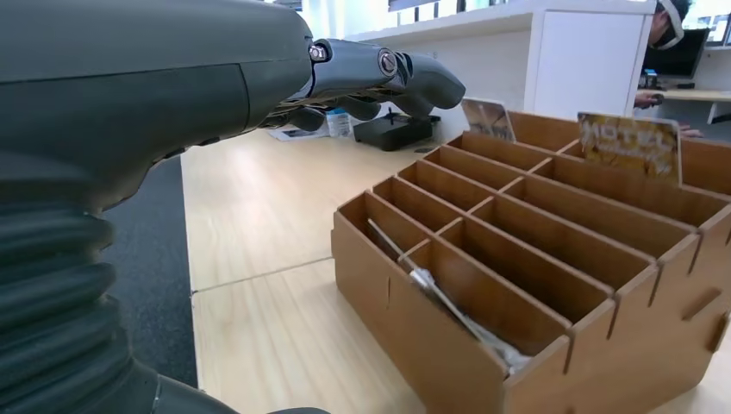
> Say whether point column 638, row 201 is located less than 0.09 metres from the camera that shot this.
nope
